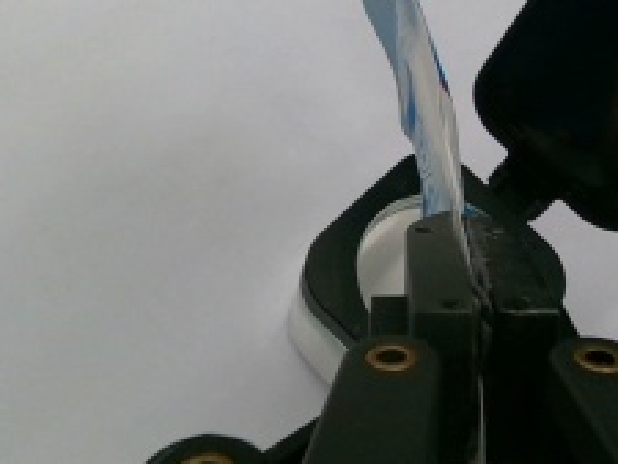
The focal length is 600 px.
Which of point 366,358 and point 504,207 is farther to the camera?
point 504,207

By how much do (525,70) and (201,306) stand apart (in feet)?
0.53

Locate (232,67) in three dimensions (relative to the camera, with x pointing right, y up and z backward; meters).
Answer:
(-0.036, 0.081, -0.306)

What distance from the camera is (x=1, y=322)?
0.819ft

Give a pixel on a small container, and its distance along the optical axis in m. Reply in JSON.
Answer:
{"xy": [366, 278], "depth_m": 0.190}

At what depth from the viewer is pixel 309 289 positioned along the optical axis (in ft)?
0.60

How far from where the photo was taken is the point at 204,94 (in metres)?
0.30

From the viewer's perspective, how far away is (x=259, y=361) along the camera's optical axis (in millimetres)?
253

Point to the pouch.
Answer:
(413, 78)

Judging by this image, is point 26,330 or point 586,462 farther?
point 26,330

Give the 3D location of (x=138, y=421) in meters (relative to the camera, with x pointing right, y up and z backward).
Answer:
(-0.065, -0.074, -0.240)

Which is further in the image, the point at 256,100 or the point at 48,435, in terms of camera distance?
the point at 256,100

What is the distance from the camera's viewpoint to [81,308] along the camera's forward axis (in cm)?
25.5

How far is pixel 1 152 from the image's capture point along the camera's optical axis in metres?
0.28

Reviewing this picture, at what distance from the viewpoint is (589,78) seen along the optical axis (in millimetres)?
164

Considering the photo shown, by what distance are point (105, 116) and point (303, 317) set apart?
132 mm

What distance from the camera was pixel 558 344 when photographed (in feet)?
0.24

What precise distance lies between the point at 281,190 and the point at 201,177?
36 mm

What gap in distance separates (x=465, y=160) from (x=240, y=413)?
0.539 ft
